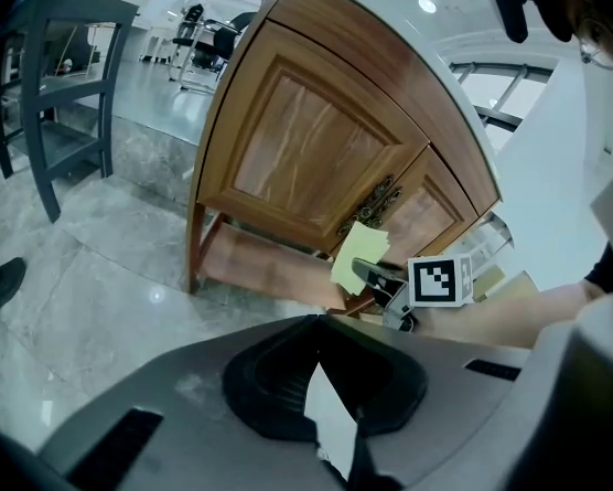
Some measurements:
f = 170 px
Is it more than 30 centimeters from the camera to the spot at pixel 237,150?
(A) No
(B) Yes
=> (A)
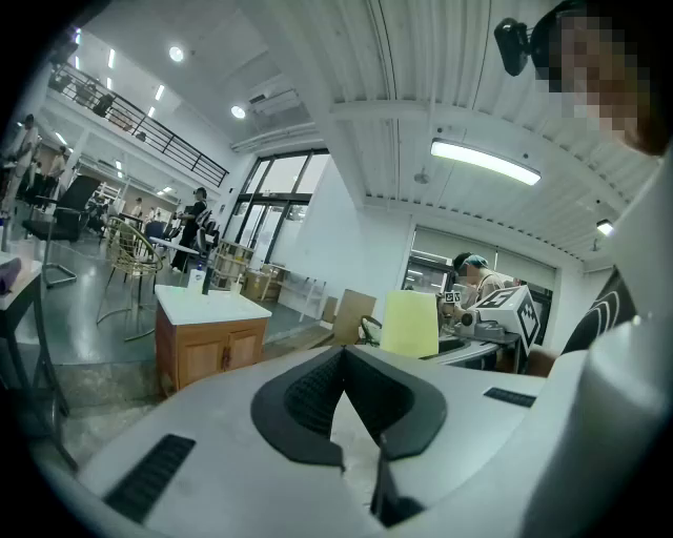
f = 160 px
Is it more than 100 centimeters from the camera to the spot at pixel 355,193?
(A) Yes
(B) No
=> (A)
